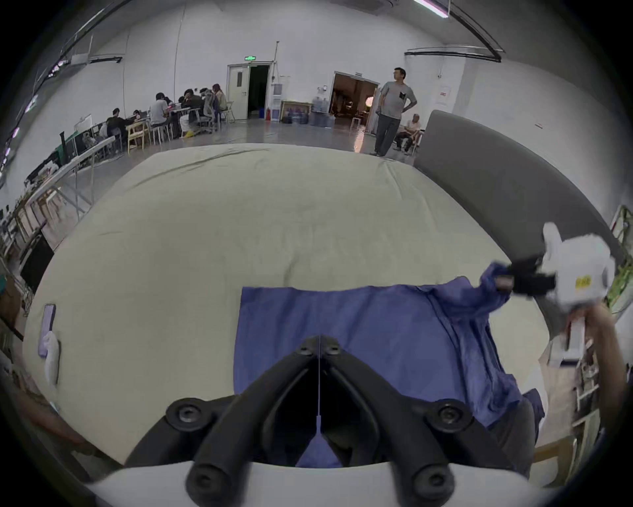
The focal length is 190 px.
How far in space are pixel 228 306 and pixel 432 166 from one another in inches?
55.20

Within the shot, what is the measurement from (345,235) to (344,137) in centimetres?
500.8

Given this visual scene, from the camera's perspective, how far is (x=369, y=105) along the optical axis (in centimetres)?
553.0

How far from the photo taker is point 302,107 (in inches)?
186.57

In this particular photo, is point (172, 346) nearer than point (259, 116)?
Yes

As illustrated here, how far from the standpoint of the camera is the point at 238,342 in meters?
0.26

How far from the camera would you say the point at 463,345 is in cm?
28.9

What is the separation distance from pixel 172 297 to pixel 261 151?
0.91m

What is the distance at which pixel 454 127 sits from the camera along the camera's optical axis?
777 millimetres

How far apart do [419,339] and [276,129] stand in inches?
200.65

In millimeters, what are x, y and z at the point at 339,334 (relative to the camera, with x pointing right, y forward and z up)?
(37, 295, -134)

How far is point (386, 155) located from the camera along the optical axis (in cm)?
363.3

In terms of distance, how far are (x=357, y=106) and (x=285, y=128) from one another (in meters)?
3.74

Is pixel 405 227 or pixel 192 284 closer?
pixel 192 284

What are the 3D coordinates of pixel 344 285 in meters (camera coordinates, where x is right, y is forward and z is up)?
(0.056, 0.371, -0.062)

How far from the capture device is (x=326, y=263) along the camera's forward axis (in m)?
0.41

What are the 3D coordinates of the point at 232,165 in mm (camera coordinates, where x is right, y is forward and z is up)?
(-372, 719, 390)

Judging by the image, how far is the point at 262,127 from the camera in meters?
4.08

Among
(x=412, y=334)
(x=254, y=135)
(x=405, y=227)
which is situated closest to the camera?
(x=412, y=334)

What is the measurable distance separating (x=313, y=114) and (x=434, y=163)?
5.29 metres

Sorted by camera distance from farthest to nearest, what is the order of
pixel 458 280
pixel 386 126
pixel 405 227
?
pixel 386 126
pixel 405 227
pixel 458 280

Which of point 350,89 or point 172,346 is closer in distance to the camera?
point 172,346

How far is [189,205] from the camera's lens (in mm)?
483
